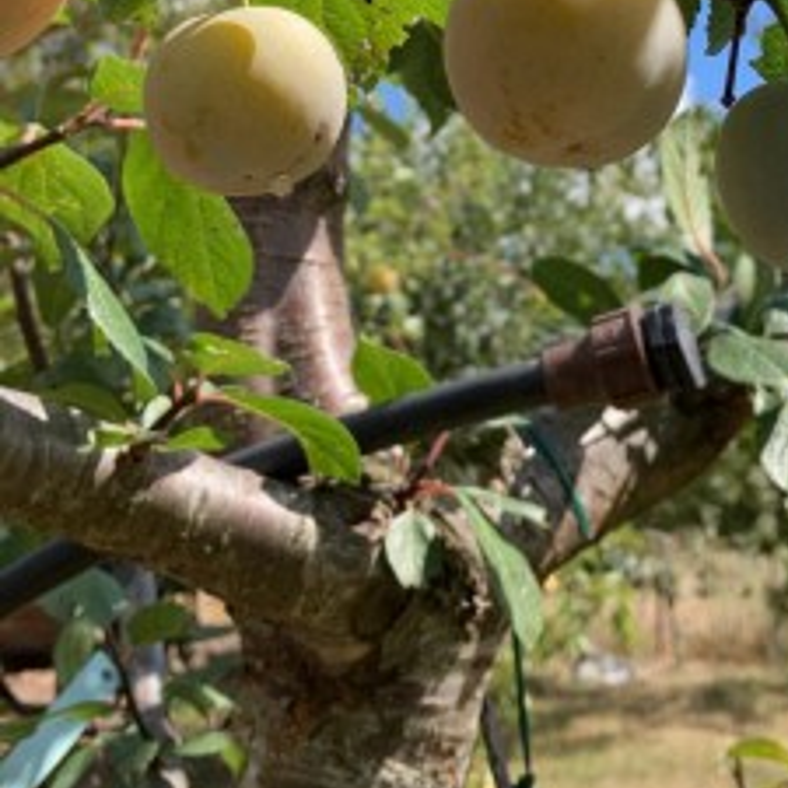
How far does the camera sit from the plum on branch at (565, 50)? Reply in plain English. The plum on branch at (565, 50) appears at a camera distance of 35.8 cm.
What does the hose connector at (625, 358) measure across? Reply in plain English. Measured across, the hose connector at (625, 358) comes to 2.5 cm.
